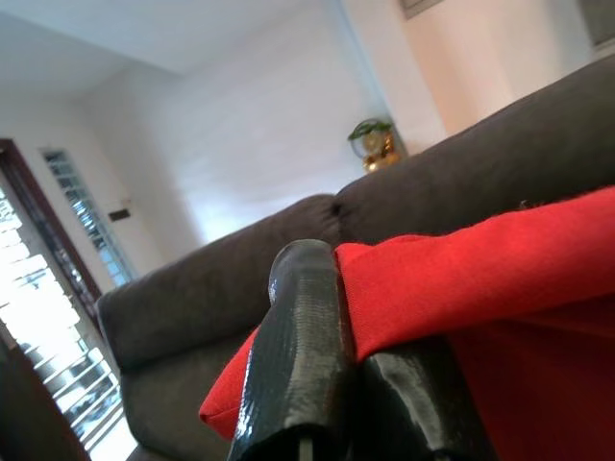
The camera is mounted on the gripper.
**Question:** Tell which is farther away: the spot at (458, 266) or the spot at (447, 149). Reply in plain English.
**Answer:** The more distant is the spot at (447, 149).

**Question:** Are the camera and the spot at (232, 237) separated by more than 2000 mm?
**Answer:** no

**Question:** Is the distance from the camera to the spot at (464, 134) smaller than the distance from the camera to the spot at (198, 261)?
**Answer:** yes

